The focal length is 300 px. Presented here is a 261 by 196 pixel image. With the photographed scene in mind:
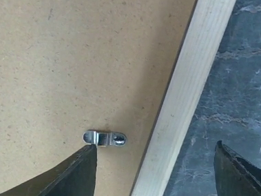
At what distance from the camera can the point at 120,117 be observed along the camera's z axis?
166 mm

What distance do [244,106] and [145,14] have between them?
0.234ft

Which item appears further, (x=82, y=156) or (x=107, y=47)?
(x=107, y=47)

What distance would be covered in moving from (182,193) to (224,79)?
7.4 centimetres

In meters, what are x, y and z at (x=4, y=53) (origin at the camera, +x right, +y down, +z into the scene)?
(-0.065, -0.023, 0.163)

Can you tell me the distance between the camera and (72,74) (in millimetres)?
162

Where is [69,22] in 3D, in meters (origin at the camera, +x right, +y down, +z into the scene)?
(-0.030, -0.037, 0.154)

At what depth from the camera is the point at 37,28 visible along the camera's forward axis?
0.16 meters

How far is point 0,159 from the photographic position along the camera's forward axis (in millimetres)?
180

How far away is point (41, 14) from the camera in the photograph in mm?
155

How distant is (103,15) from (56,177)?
0.09 m

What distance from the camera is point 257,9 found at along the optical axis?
14.3 cm

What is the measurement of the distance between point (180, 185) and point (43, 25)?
117 millimetres

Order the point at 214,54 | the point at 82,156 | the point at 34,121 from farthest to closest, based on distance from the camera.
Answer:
the point at 34,121 → the point at 214,54 → the point at 82,156

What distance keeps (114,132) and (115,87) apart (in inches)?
1.04

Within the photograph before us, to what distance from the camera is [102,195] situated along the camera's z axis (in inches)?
7.14

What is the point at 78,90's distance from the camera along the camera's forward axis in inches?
6.44

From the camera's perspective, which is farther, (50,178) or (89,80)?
(89,80)

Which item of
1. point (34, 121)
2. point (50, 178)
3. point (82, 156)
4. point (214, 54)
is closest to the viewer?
point (50, 178)

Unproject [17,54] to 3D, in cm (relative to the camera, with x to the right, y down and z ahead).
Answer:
(-5.8, -2.2, 16.2)

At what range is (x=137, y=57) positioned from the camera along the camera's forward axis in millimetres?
155

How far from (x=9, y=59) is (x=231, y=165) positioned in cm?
12.3

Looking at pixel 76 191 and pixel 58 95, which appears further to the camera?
pixel 58 95
